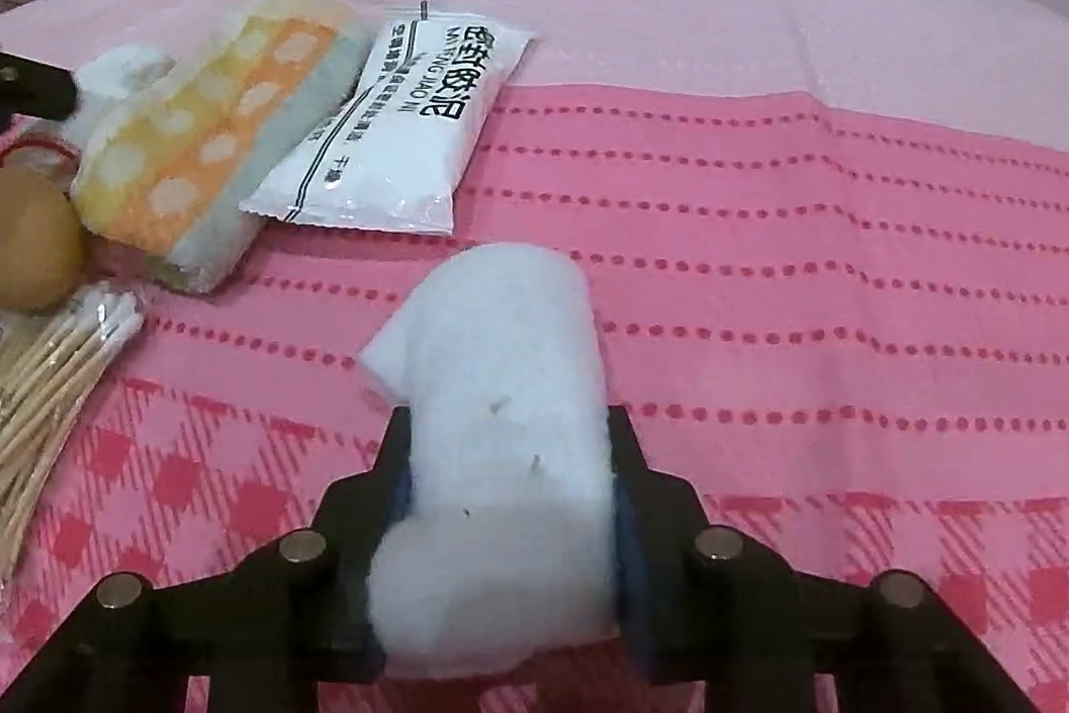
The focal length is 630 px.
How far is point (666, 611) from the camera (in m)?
0.068
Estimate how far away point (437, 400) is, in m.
0.108
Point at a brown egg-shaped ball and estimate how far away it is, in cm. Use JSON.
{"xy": [16, 228], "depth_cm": 12.7}
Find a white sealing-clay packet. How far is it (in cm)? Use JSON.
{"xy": [387, 160], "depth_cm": 16.6}
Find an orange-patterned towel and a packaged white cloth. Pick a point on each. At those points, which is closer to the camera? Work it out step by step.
Orange-patterned towel: pixel (168, 169), depth ≈ 15.7 cm
Packaged white cloth: pixel (494, 570), depth ≈ 8.2 cm
Compare the depths: 8.2 < 15.7
Answer: packaged white cloth
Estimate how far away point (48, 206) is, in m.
0.135
